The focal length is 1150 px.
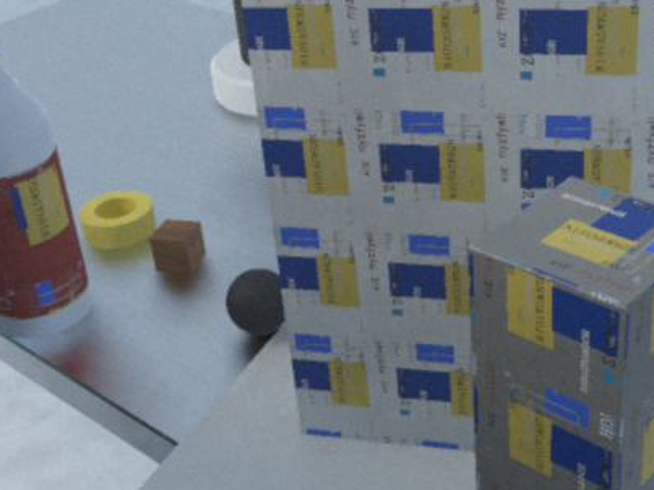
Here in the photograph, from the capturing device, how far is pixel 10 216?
721 millimetres

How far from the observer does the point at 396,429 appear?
2.087 ft

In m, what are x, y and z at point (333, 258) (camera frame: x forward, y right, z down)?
(0.586, 0.003, 0.007)

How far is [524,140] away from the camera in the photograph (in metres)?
0.52

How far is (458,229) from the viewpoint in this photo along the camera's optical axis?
1.830 feet

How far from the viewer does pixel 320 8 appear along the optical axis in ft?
1.69

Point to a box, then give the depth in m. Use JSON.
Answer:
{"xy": [463, 99], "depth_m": 0.521}

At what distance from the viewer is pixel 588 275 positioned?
40.3 centimetres

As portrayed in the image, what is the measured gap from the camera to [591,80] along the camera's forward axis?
0.50 metres

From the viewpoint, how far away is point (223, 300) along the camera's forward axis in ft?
2.57

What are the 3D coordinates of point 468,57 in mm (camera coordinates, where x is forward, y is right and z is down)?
(510, 63, -83)
